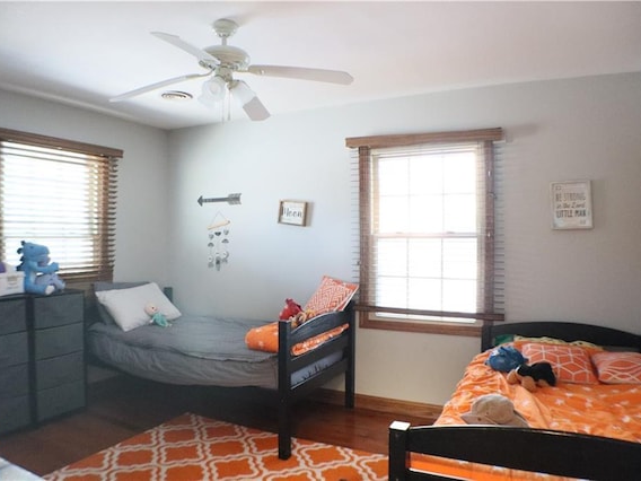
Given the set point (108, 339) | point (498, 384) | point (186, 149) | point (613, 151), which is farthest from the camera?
point (186, 149)

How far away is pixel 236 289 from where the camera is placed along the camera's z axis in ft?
13.7

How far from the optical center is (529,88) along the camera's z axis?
3.11 meters

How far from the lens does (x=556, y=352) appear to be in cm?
262

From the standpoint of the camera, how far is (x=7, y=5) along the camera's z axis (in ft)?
6.66

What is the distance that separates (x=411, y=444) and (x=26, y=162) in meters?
3.40

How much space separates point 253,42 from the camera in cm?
241

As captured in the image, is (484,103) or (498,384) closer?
(498,384)

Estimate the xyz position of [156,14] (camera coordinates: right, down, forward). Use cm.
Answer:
(-77, -106, 211)

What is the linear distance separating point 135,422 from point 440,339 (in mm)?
2278

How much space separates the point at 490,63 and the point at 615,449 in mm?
2272

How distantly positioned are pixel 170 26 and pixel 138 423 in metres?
2.62

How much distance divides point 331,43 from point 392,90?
100 cm

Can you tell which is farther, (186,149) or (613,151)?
(186,149)

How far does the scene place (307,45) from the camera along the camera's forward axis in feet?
8.09

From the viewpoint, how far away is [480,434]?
134 centimetres

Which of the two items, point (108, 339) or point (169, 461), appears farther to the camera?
point (108, 339)

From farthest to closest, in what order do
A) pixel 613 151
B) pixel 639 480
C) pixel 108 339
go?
pixel 108 339 > pixel 613 151 > pixel 639 480

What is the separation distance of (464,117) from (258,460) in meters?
2.66

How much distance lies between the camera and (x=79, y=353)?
3.34m

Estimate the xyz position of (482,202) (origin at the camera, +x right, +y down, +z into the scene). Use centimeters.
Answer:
(114, -27, 321)

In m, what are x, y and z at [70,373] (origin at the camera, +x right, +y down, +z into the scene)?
(-1.82, 0.96, 3.27)

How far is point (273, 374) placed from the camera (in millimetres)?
2809
